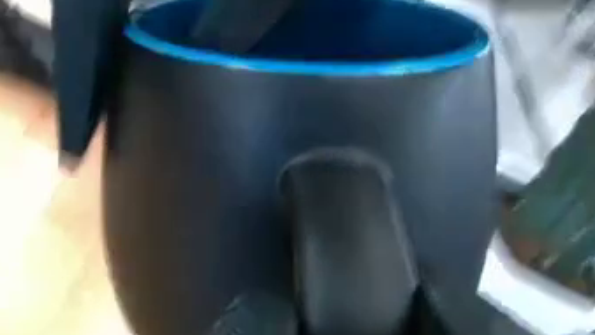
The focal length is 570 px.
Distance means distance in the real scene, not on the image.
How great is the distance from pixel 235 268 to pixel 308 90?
38 millimetres

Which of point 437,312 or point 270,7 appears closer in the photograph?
point 437,312

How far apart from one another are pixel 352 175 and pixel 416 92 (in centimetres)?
2.2

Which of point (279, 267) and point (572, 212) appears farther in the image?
point (572, 212)

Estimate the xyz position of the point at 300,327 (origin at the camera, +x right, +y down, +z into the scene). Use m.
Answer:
(0.000, 0.022, 0.078)

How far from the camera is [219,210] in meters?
0.109

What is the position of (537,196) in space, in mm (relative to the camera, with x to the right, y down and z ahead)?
(173, 21, 414)

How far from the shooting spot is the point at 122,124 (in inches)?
4.77

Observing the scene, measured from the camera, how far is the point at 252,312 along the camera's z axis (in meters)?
0.076

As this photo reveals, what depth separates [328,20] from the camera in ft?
0.555

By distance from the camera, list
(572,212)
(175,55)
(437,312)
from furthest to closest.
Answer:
(572,212) > (175,55) > (437,312)

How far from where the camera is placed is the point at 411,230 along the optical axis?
11.1 cm

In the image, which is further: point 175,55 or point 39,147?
point 39,147

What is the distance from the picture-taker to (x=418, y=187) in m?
0.111

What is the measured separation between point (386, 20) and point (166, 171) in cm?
8.3

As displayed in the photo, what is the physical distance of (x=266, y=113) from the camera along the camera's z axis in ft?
0.341

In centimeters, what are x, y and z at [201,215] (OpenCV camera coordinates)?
(-1.9, 1.0, 11.1)

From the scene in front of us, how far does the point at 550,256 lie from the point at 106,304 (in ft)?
1.022

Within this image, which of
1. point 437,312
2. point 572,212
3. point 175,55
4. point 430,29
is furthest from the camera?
point 572,212

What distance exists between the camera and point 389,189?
0.100 metres

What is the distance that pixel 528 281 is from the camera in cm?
39.5

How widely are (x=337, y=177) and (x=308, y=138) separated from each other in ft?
0.035
